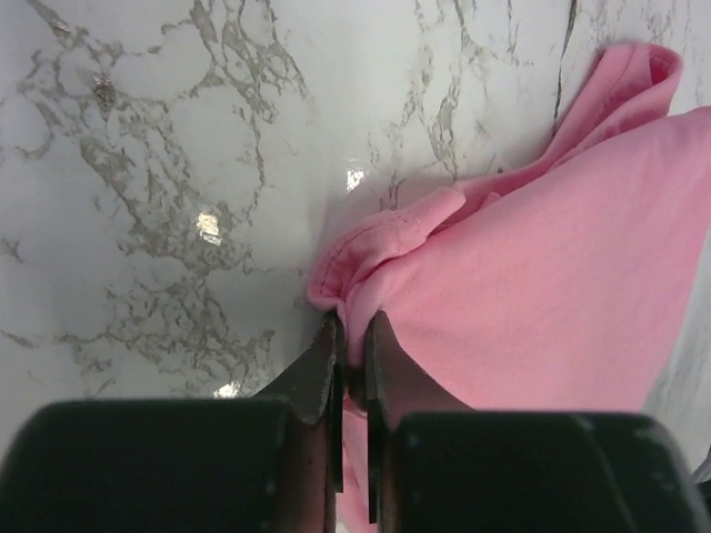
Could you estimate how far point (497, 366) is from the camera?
0.615 ft

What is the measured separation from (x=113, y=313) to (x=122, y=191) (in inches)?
1.23

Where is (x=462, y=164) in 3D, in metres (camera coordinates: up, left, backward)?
(0.041, -0.040, -0.172)

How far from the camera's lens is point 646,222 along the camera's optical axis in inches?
8.58

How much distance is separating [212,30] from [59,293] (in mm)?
74

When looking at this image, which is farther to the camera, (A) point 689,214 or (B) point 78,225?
(A) point 689,214

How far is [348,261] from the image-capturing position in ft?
0.463

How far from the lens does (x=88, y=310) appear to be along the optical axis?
0.107m

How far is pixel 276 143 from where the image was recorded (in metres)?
0.125

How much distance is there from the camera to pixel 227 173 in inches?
4.68

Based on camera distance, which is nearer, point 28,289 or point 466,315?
point 28,289

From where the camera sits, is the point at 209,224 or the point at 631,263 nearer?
the point at 209,224

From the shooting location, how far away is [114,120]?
10.1 centimetres

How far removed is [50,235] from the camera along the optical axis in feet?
0.324

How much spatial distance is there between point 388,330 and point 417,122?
76 millimetres

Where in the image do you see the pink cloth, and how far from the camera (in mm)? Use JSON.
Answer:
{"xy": [532, 289], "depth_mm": 187}

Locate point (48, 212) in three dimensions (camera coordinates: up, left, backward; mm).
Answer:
(13, 71, -97)

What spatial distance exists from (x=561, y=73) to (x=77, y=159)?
19.4cm
